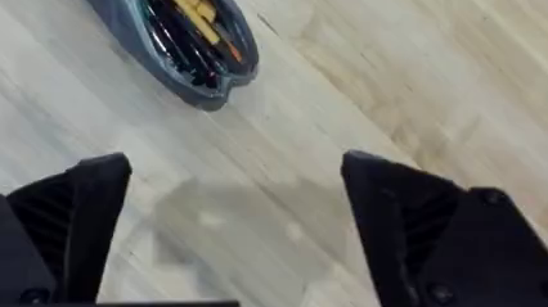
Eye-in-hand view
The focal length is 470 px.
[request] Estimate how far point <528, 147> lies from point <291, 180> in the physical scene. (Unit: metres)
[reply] about 0.268 m
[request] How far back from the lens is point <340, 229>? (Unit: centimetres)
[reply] about 50.9 cm
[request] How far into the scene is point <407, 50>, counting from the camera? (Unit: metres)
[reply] about 0.529 m
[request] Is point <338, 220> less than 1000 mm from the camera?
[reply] yes
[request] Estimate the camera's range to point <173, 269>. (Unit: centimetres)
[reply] about 47.9 cm
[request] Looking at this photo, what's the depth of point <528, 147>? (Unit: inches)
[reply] about 21.6 in
